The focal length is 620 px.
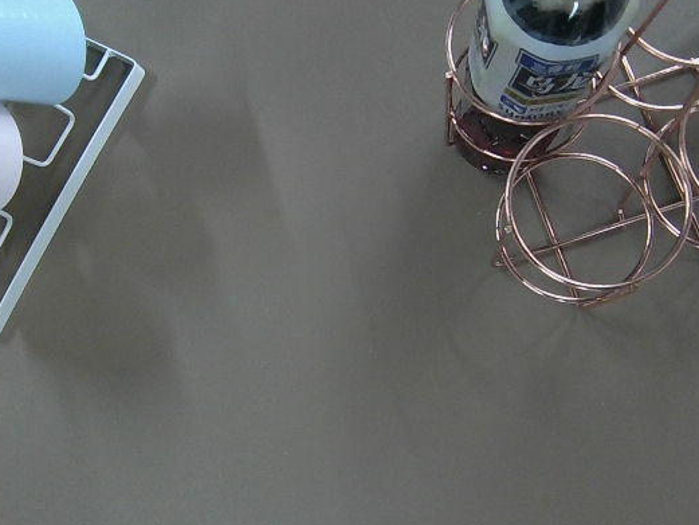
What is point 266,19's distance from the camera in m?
0.468

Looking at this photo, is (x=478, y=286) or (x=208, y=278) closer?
(x=478, y=286)

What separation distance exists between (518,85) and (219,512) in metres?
0.324

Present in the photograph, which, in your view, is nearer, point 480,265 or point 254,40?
point 480,265

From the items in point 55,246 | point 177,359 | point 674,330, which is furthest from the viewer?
point 55,246

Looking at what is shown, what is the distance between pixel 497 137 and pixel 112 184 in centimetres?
28.3

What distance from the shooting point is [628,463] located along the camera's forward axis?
38.1 cm

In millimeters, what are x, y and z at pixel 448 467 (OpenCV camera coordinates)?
(64, 131, 397)

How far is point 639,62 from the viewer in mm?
421

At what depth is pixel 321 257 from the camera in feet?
1.419

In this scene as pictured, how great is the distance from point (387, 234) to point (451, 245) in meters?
0.044

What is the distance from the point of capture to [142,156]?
0.466m

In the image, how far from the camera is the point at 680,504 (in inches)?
14.66

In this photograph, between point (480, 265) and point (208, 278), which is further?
point (208, 278)

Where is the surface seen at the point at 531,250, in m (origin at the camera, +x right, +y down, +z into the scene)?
(0.119, -0.008, 0.405)

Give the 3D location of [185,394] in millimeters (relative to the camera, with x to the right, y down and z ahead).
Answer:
(-112, 90, 432)

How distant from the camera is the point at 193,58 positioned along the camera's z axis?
472mm

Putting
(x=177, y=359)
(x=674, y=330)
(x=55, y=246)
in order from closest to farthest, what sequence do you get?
1. (x=674, y=330)
2. (x=177, y=359)
3. (x=55, y=246)

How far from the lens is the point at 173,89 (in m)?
0.471

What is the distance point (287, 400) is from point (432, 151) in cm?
19.7

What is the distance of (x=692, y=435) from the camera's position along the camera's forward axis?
0.378 metres

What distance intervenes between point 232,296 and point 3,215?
18.2cm

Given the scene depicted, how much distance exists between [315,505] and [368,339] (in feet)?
0.370
